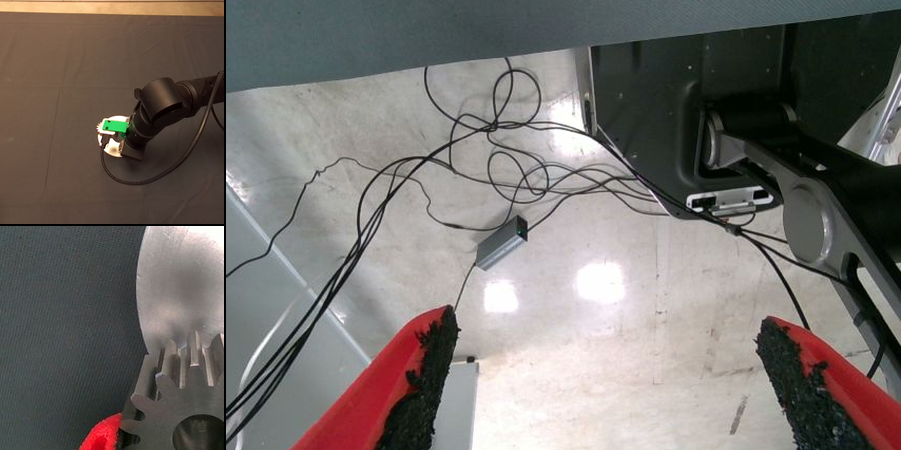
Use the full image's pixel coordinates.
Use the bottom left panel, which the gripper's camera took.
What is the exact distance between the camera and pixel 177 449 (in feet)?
0.28

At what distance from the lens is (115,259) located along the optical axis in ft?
0.44

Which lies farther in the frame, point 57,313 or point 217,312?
point 57,313

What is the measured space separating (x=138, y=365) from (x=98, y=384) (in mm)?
21

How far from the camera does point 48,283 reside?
5.76 inches

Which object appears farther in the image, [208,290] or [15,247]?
[15,247]

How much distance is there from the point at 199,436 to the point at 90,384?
0.239ft

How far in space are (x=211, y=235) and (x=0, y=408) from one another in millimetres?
127

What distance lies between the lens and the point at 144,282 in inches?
4.94

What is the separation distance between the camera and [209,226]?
114 mm

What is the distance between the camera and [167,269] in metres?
0.12

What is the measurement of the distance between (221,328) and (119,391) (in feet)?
0.18

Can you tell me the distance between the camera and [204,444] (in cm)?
8.9

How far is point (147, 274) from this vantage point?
12.4 cm

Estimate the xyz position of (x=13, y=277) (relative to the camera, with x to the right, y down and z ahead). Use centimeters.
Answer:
(-4.0, -2.6, 14.9)

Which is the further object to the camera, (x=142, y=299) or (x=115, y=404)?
(x=115, y=404)

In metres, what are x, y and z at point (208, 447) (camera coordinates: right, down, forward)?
(0.026, 0.030, 0.088)

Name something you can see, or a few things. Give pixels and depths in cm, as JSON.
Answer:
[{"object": "gear", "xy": [201, 431], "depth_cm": 9.2}]
